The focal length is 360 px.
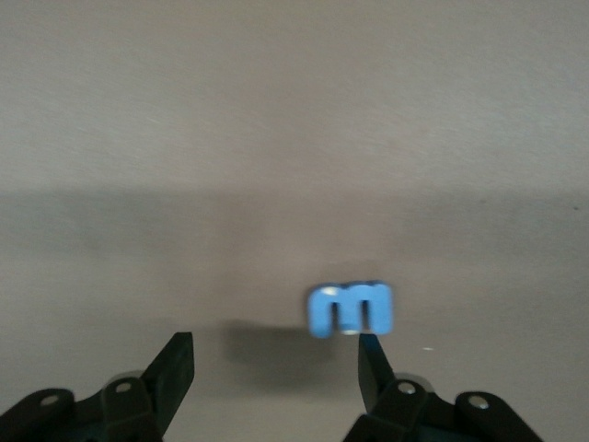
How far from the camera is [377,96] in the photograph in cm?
15.5

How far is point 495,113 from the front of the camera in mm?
156

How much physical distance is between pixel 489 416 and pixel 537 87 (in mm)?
137

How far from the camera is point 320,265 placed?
0.543ft

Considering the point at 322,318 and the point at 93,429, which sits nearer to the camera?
the point at 93,429

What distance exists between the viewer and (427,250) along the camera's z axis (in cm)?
16.4

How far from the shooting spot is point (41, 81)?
6.12 inches

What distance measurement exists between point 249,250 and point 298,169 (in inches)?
1.69

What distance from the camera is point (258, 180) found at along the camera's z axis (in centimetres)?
16.1

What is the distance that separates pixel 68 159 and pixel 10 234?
0.149 feet

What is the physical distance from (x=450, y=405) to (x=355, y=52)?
13.9cm

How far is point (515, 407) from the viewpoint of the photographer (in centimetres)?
17.4

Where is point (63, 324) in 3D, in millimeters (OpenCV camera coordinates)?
(-113, 48, 170)

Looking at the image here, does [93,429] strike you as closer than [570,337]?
Yes

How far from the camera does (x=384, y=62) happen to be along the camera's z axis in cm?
15.3

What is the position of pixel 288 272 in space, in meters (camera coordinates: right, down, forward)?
(-0.004, 0.022, 0.166)

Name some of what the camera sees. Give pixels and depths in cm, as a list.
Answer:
- blue letter [351, 309]: 16.0 cm
